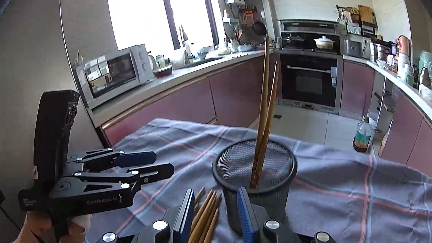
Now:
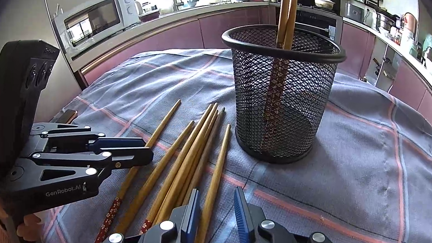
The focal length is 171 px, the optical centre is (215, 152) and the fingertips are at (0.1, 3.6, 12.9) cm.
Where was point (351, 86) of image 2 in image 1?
[328, 161]
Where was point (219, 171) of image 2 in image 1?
[209, 237]
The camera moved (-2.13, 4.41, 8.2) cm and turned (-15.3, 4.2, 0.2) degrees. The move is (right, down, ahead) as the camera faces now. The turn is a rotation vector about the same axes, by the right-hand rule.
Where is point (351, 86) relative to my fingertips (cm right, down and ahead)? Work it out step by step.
In image 1: (328, 161)
Lens distortion: too large to triangulate
Depth ≈ 17.7 cm
Right of the camera ≈ 20.0 cm
Down from the camera ≈ -9.6 cm
Offset = (right, down, depth) - fingertips = (20.0, -9.6, 17.7) - (0.1, 3.6, 12.9) = (19.9, -13.2, 4.8) cm
If I closed now, would that point be between the fingertips? no
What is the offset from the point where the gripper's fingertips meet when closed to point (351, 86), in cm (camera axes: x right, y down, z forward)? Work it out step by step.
In image 1: (328, 161)
Lens distortion: too large to triangulate
Depth ≈ 17.7 cm
Right of the camera ≈ 20.1 cm
Down from the camera ≈ -9.7 cm
Offset = (right, down, depth) - fingertips = (20.1, -9.7, 17.7) - (0.1, 3.6, 12.9) = (20.0, -13.3, 4.8) cm
If I closed now, would that point be between the fingertips? no
